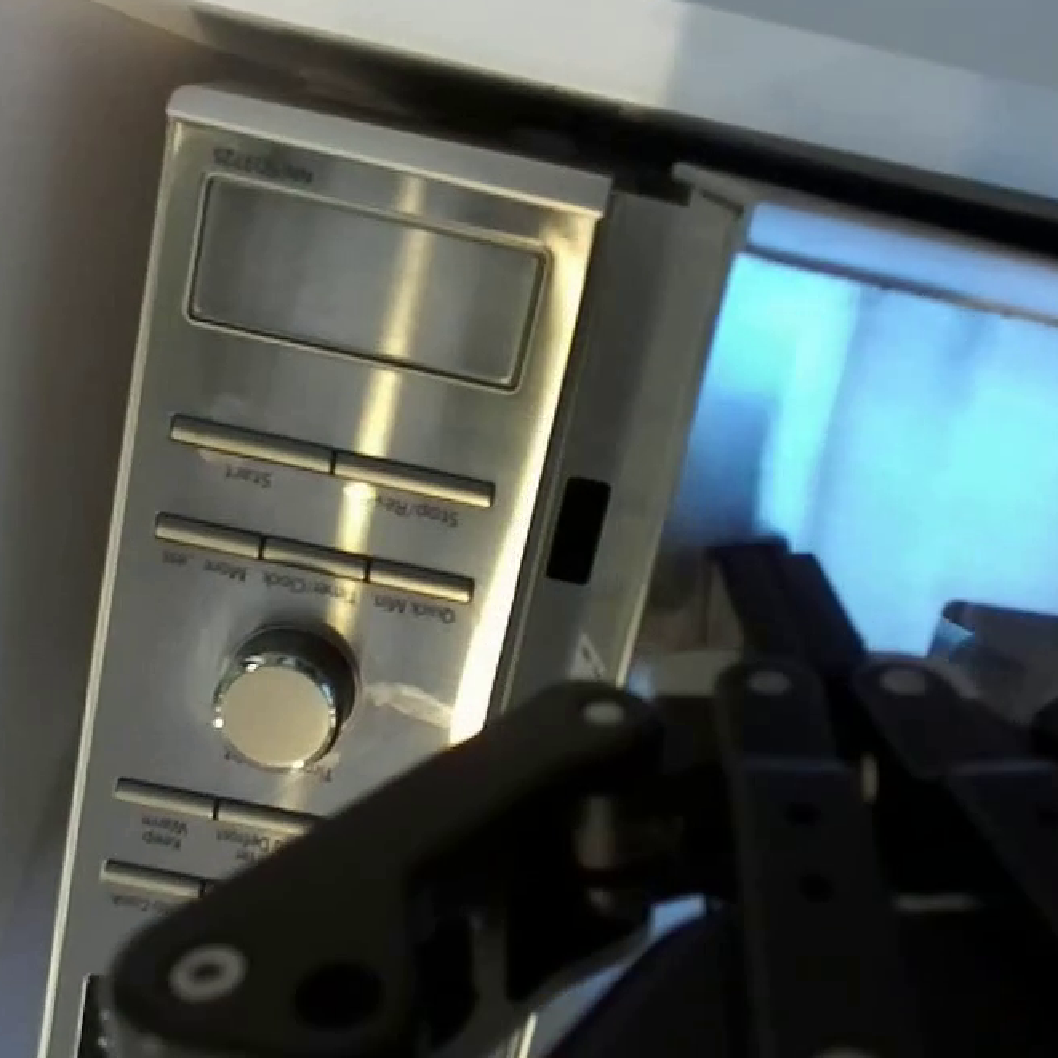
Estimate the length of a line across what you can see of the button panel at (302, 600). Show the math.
Real size ≈ 8.3 cm
Opposite edges: (107, 570), (507, 632)
Apparent size = √((507 - 107)² + (632 - 570)²) = 405 px
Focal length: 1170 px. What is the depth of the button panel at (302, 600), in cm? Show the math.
Distance = focal length · real size / apparent size = 1170 · 8.3 / 405 = 24.0 cm
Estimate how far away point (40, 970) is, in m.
0.379
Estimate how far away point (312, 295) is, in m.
0.229
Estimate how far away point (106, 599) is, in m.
0.244
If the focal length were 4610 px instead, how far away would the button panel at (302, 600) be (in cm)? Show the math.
Distance = focal length · real size / apparent size = 4610 · 8.3 / 405 = 94.5 cm
